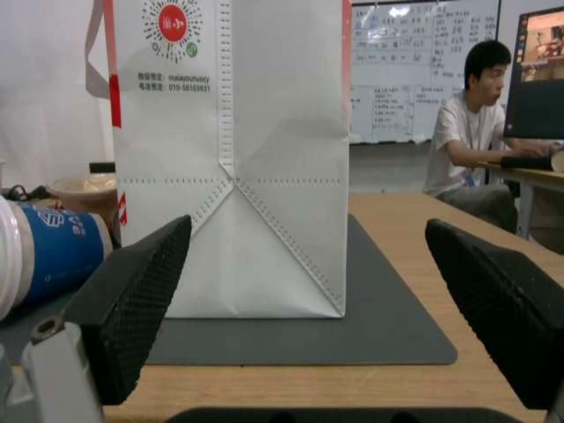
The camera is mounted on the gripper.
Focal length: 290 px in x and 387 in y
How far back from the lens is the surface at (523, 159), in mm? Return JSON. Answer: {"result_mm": 1156}
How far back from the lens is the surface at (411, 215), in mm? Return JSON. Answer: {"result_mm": 556}
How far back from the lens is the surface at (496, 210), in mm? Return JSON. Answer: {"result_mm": 1553}
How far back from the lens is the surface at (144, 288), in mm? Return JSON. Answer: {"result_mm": 84}
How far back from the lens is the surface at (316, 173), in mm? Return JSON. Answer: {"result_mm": 234}
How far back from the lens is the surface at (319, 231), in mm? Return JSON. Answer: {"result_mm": 240}
